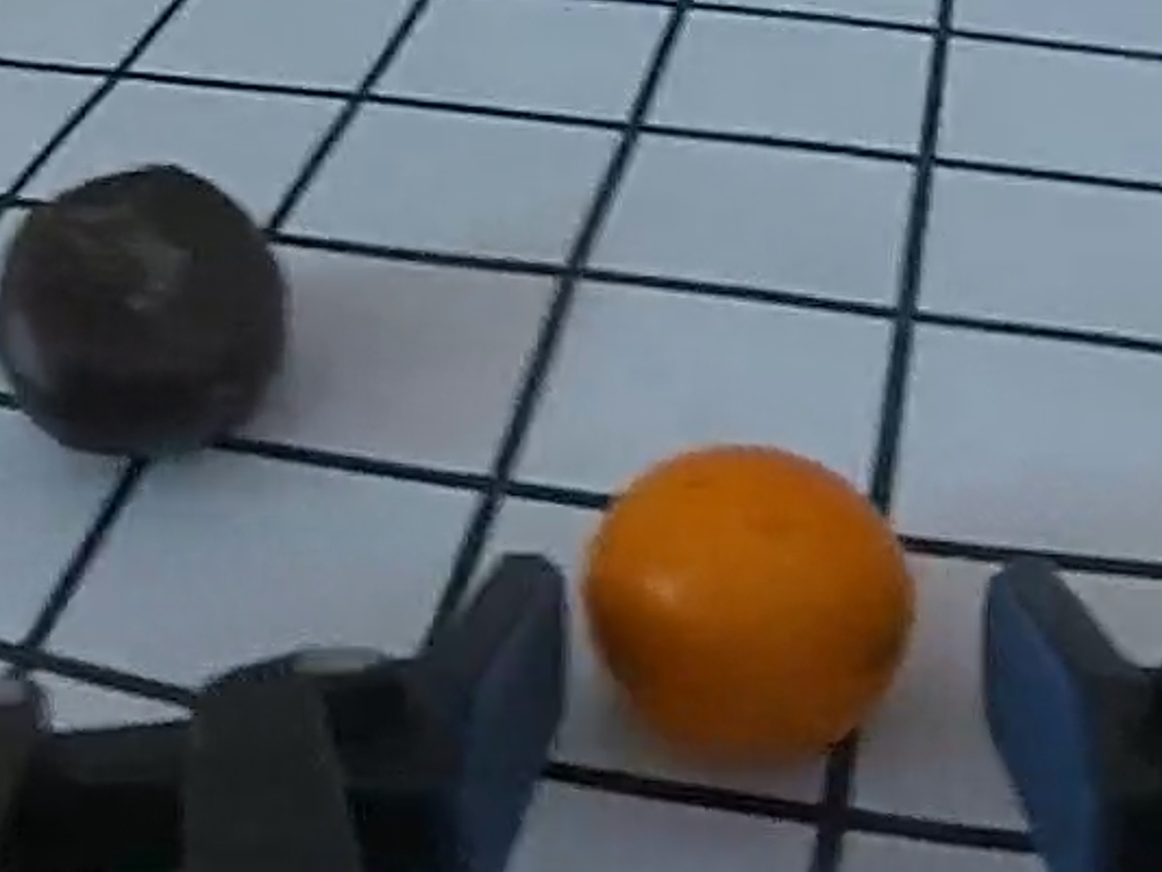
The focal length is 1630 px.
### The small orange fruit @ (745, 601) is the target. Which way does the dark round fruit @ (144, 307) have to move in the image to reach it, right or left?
right

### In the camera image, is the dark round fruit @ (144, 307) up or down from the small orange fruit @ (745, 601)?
up

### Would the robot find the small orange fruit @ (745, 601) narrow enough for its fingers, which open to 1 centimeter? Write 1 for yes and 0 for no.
0

